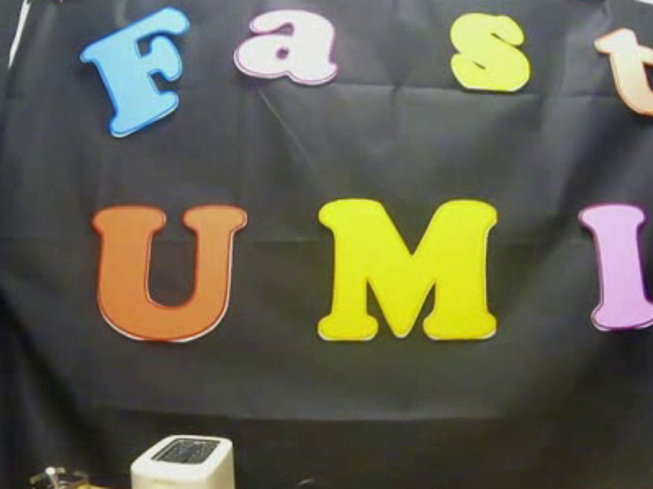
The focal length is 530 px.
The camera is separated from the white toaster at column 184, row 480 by 604 mm.
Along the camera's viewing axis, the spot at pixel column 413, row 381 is 922 mm out.
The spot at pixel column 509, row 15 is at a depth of 1079 mm.
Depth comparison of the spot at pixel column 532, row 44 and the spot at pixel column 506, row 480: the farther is the spot at pixel column 532, row 44.
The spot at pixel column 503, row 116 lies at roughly 1020 mm from the camera.
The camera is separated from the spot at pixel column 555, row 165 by 988 mm.
